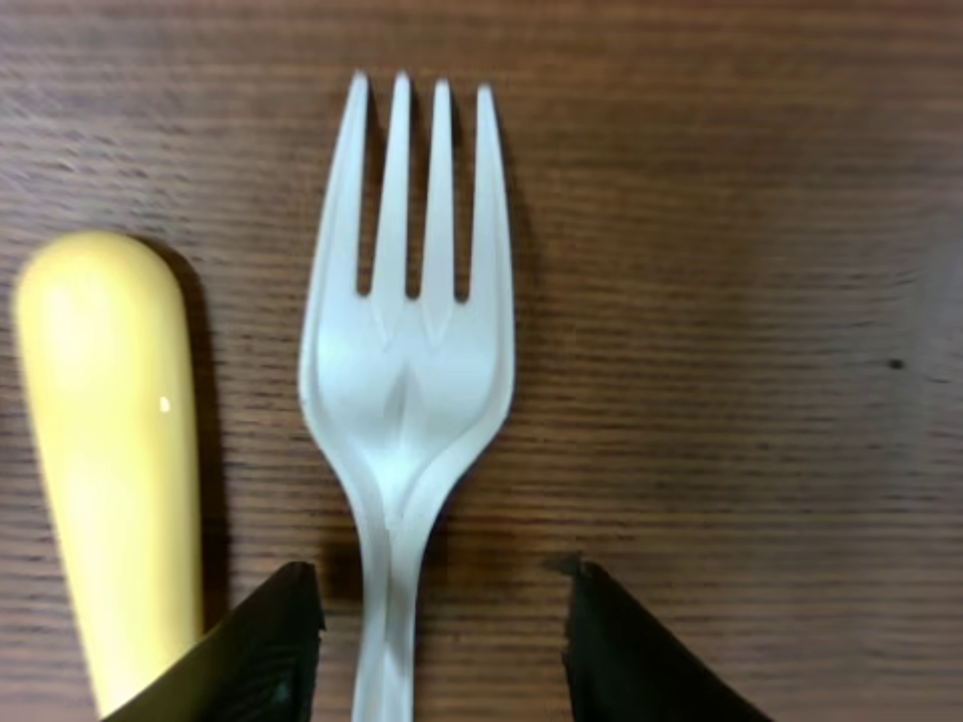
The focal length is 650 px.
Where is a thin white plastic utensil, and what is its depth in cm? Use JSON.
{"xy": [404, 359], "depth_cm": 9.2}
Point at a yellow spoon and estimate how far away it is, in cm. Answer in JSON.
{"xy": [101, 331], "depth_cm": 8.8}
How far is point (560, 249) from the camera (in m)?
0.098
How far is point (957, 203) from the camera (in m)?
0.101
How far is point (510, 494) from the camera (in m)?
0.104
